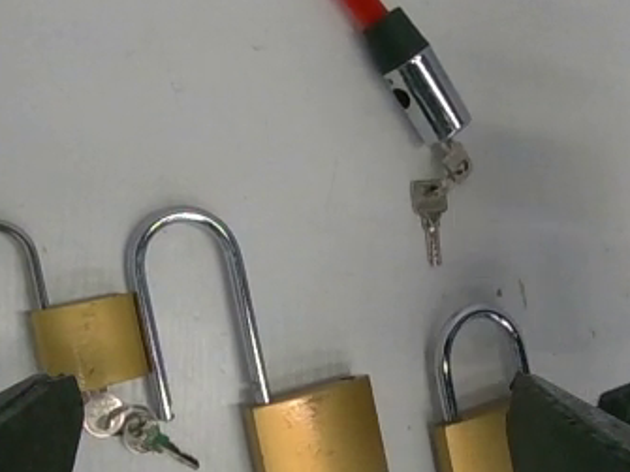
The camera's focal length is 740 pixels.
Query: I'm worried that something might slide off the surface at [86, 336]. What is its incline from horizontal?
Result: 2 degrees
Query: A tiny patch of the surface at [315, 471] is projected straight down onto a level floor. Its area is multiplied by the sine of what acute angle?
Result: 83 degrees
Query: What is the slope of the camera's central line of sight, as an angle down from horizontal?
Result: 58 degrees
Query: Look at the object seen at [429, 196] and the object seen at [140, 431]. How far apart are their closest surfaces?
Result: 14.4 cm
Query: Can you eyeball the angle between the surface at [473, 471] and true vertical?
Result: 84 degrees
